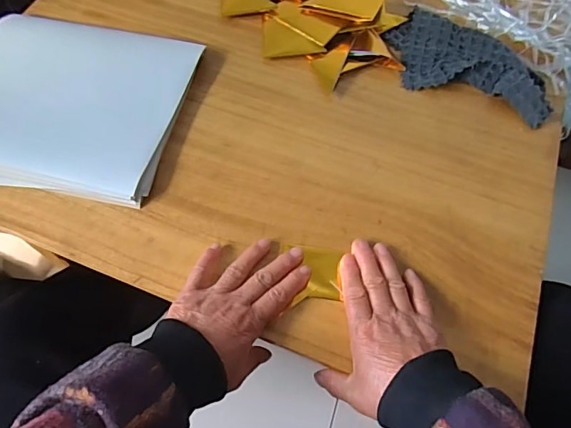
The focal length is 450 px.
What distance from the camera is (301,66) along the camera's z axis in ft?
1.76

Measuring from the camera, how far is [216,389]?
1.138 feet

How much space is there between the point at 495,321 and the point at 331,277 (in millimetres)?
152

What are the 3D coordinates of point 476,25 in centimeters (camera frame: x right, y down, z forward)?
(24.4, -24.1, 56.7)

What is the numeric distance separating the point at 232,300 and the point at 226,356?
4.8cm

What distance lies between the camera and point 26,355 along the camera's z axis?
494 mm

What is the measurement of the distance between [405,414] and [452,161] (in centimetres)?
26.7

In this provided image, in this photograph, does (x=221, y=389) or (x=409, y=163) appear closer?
(x=221, y=389)

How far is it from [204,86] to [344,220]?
232 mm

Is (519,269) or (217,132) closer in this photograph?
(519,269)

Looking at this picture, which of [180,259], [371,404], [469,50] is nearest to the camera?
[371,404]

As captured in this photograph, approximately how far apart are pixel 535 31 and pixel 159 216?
49.5 cm

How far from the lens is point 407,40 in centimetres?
55.0

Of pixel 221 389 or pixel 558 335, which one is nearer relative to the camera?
pixel 221 389

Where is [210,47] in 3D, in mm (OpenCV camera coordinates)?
(-93, -208, 551)

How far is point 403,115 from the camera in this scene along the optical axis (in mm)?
508

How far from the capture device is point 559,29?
57.1cm

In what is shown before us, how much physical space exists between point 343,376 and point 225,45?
40.7cm

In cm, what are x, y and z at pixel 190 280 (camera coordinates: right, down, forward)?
(-8.4, 5.8, 39.7)

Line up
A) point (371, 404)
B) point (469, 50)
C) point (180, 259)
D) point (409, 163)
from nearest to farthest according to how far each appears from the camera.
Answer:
point (371, 404)
point (180, 259)
point (409, 163)
point (469, 50)

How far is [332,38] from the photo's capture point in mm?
537

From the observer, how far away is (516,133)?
499 mm

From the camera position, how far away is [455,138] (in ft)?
1.62
